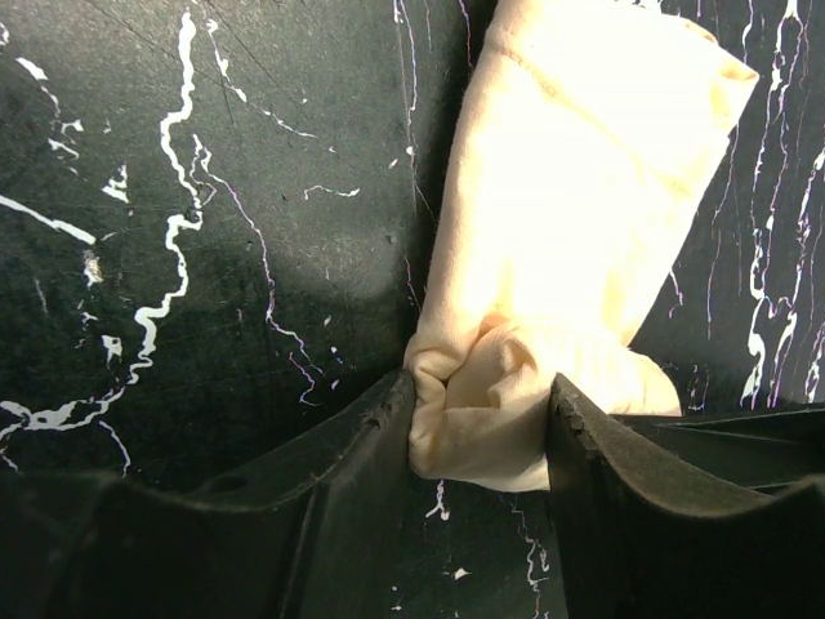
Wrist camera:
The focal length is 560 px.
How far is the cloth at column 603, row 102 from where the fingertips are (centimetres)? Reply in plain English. The straight-line distance between the gripper tips and the cloth at column 603, row 102 is 8.3 centimetres.
